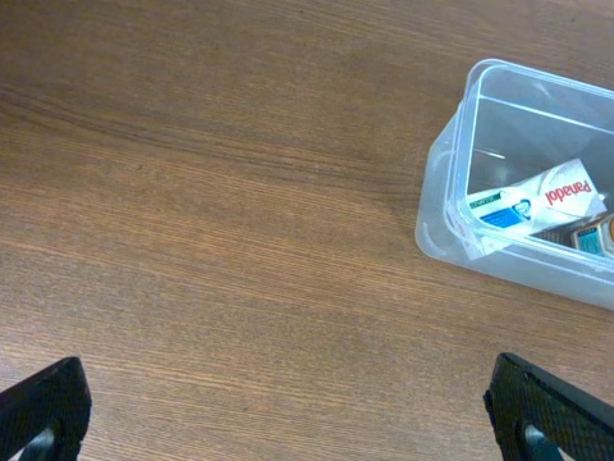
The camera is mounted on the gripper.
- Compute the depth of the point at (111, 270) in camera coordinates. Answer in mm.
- 312 millimeters
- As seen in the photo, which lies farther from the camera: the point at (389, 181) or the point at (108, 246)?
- the point at (389, 181)
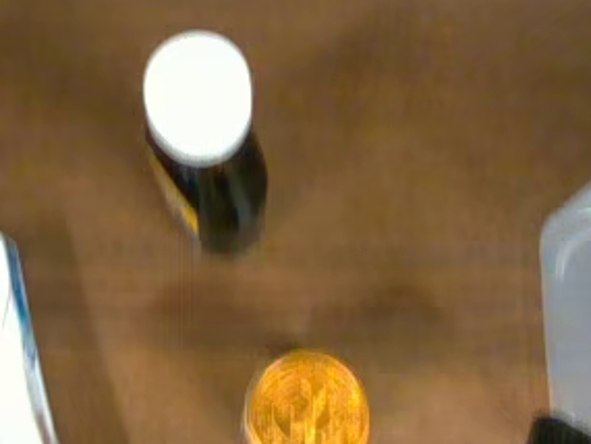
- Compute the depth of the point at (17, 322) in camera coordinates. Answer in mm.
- 244 millimeters
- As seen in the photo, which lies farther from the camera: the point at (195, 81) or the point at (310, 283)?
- the point at (310, 283)
